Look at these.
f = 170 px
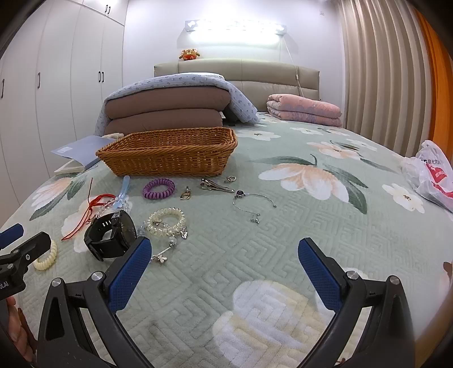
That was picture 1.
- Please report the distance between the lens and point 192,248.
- The depth is 17.3cm.
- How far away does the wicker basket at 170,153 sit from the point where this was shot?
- I'd estimate 27.1cm.
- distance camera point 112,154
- Roughly 26.6cm from the viewpoint.
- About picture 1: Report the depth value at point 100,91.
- Approximately 123.9cm.
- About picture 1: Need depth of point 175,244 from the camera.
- The camera is 17.5cm from point 175,244.
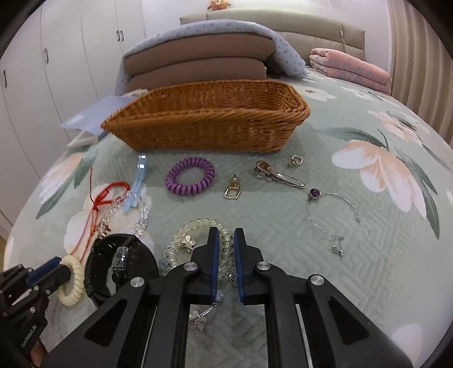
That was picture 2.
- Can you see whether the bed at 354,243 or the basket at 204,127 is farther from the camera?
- the basket
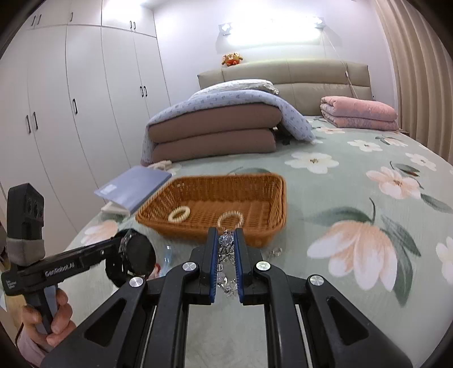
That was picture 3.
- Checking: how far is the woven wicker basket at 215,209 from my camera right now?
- 39.2cm, roughly.
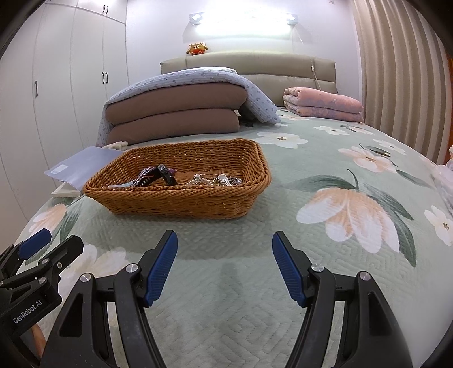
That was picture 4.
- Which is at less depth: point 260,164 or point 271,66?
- It's point 260,164.
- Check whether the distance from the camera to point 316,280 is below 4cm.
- No.
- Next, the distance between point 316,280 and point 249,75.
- Best guess: 181.0cm.
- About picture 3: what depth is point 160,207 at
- It's 38.6cm away.
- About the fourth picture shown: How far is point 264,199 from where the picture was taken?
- I'd say 26.7cm.
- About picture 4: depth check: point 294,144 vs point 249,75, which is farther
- The farther one is point 249,75.
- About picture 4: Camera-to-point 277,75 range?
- The camera is 142.6cm from point 277,75.
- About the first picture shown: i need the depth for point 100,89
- That's 124.0cm.
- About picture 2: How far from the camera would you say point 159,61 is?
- That's 52.8cm.
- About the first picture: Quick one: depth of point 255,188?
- Approximately 28.2cm.
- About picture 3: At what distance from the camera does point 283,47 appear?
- 133.3cm.
